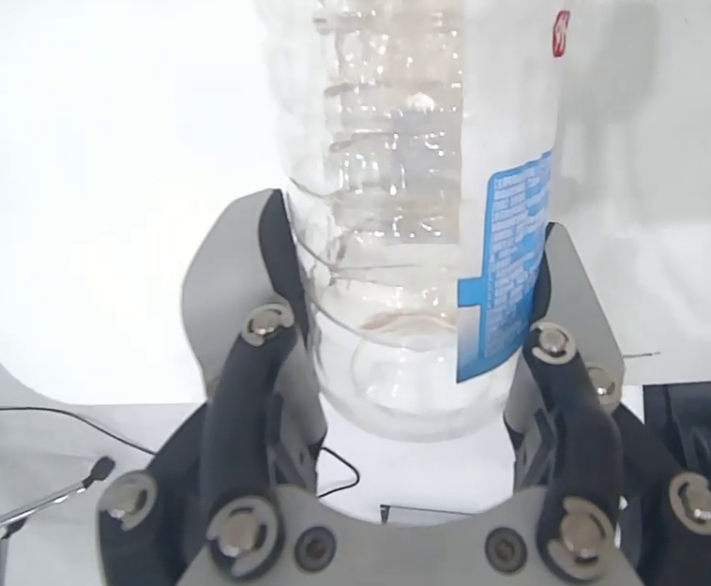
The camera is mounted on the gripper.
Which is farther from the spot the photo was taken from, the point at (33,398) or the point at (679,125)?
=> Depth comparison of the point at (33,398) and the point at (679,125): the farther is the point at (33,398).
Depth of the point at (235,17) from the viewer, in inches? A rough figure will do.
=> In this image, the depth of the point at (235,17) is roughly 6 inches.
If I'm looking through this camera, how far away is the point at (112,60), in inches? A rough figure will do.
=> From where the picture was taken, the point at (112,60) is about 7 inches away.
